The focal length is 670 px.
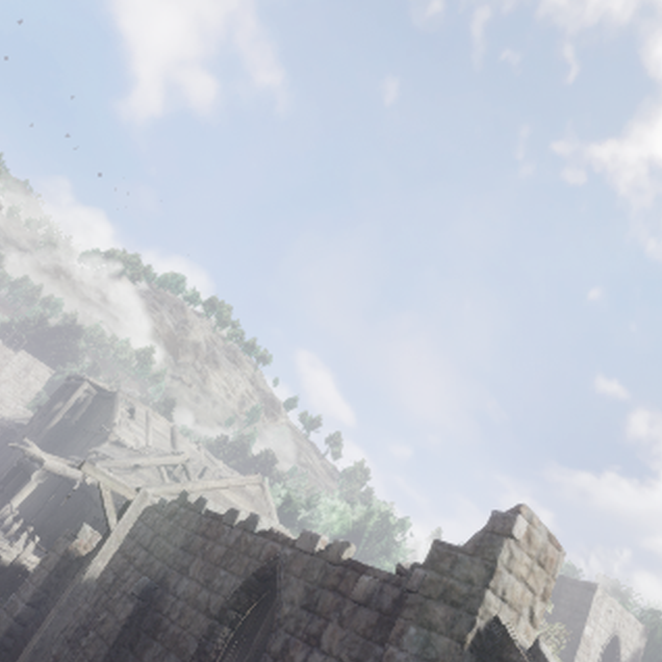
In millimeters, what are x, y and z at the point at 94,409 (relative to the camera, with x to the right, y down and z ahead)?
(-16112, 5216, 49324)

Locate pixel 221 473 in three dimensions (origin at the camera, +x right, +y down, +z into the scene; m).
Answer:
(-10.47, 14.08, 70.23)

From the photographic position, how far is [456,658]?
8.57 metres

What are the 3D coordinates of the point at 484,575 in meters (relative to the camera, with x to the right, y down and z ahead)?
(2.11, 3.25, 9.03)

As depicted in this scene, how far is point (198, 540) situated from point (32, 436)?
35.8 m

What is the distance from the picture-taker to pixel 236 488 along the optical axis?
92.1 feet

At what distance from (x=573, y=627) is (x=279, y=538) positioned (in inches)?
1103

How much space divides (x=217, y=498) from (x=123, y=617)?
40.9ft

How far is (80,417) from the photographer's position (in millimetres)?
50975

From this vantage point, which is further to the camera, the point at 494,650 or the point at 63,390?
the point at 63,390

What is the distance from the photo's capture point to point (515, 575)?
915 cm

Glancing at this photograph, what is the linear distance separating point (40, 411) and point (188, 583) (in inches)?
1613

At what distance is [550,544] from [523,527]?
0.70 metres

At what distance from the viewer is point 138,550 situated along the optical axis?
17.4m

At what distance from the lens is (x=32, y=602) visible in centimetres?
1920

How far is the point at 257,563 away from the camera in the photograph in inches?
527

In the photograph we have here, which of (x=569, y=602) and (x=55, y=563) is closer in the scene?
(x=55, y=563)

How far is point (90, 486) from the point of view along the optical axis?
2991cm

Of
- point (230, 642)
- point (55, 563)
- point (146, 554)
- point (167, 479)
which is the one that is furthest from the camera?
point (167, 479)

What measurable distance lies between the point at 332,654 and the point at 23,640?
11.6 metres

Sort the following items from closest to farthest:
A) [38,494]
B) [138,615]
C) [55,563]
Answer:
[138,615]
[55,563]
[38,494]

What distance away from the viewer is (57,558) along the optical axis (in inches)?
776

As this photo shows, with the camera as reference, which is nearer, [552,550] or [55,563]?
[552,550]
